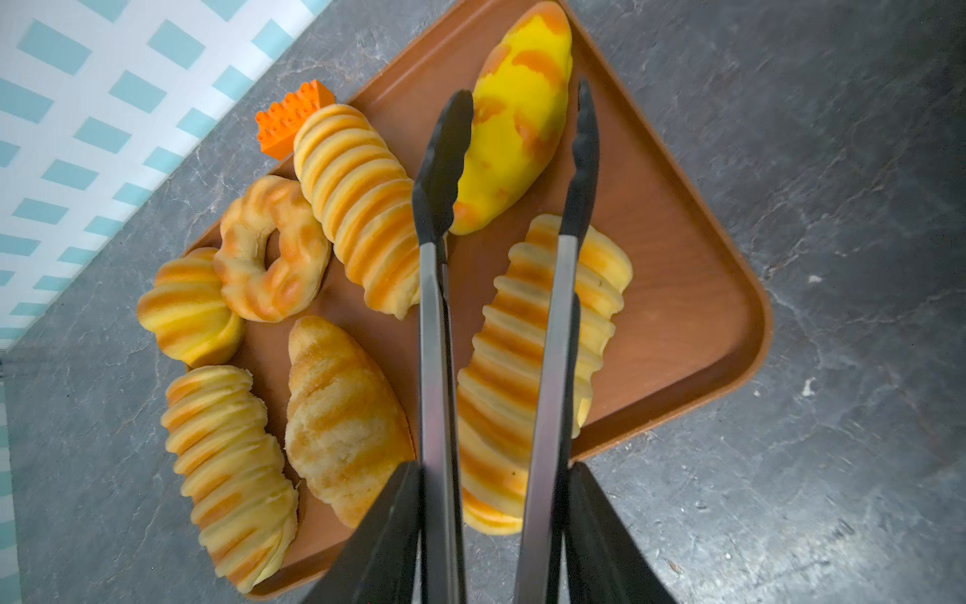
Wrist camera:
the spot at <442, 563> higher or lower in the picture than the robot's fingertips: Lower
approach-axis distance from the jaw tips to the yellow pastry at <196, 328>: 15.6 cm
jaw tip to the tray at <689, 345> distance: 12.9 cm
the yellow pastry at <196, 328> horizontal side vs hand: Left
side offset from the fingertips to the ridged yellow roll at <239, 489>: Left by 16.1 cm
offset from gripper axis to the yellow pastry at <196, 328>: Left by 21.8 cm; down by 4.9 cm
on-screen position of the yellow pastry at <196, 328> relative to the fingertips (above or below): Above
